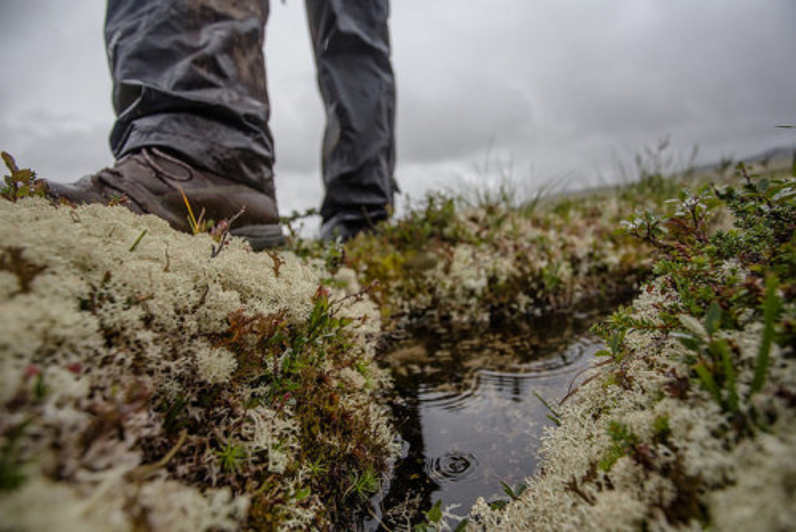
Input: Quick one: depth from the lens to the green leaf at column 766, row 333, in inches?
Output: 9.8 in
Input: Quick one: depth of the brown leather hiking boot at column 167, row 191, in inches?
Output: 21.0 in
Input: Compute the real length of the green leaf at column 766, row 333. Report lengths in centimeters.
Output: 6.0 cm
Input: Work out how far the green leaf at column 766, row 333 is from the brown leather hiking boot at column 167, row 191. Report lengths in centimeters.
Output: 53.2 cm
